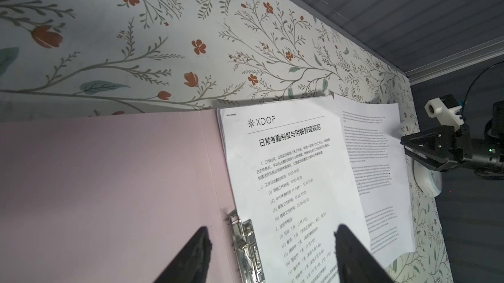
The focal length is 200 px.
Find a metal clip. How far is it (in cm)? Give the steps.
Position in the image: (245, 245)
Edge pixels: (236, 256), (258, 251)
Apparent size = sqrt((258 - 236)^2 + (256 - 251)^2) = 23 px
Real size ≈ 2.4 cm
Distance from the camera = focal length * real size / apparent size = 200 * 2.4 / 23 = 20.9 cm
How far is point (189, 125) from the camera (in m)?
0.198
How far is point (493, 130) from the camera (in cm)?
37.9
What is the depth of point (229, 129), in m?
0.217
